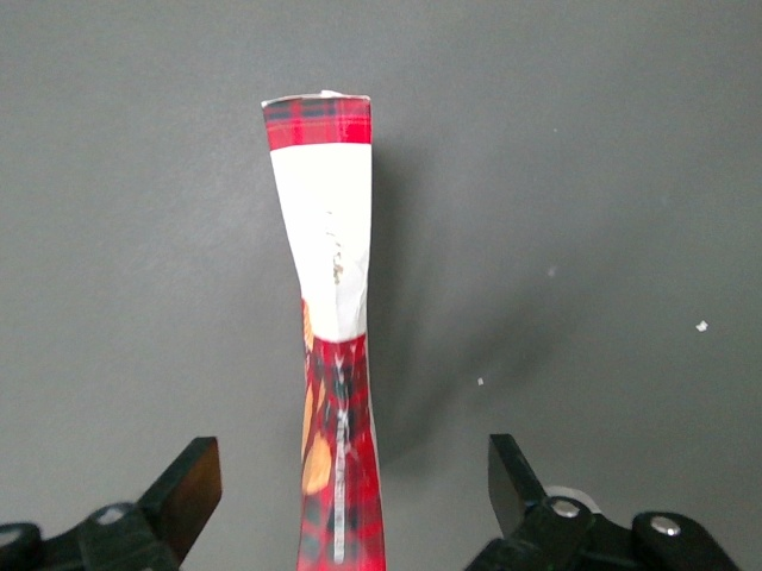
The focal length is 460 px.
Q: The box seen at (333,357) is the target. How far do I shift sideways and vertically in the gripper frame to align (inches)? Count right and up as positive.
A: (-0.3, 0.8)
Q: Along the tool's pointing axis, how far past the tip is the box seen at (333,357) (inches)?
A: 1.1
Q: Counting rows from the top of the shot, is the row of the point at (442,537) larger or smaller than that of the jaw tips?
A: larger
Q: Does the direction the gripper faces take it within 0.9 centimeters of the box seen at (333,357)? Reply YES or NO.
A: NO
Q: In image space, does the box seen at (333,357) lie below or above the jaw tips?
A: above
